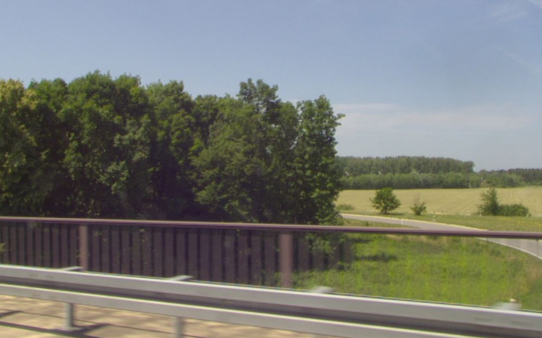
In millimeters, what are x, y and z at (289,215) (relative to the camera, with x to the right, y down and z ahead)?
(1699, 4350, 56184)

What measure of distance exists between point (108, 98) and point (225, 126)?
49.2 ft

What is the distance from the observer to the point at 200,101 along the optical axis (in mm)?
54437

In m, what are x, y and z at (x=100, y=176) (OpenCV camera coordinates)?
(-10.40, 0.44, 34.21)

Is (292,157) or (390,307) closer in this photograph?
(390,307)

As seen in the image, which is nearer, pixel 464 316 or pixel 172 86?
pixel 464 316

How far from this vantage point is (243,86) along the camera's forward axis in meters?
49.9

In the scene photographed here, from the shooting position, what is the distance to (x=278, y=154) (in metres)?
57.7

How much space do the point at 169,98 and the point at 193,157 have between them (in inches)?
297

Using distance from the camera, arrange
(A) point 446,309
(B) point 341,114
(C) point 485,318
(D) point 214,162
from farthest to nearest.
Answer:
(B) point 341,114
(D) point 214,162
(A) point 446,309
(C) point 485,318

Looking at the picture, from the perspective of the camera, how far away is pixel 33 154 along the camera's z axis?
3332cm

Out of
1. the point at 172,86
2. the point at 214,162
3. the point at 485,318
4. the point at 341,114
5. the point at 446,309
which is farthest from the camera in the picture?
the point at 341,114

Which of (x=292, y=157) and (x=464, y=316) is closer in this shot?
(x=464, y=316)

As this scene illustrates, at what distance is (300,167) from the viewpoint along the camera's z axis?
186 feet

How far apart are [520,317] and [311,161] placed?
30.7 meters

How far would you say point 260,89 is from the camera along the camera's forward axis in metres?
49.2

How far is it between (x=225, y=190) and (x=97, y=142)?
1046cm

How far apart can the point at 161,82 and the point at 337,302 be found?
2536 centimetres

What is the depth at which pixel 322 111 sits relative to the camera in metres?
56.0

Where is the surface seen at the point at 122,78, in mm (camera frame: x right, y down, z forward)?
(-10594, -6200, 40196)

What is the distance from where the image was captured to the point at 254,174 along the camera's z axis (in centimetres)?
4867

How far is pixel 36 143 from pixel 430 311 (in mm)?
25732

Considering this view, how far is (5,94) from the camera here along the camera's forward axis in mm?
31723
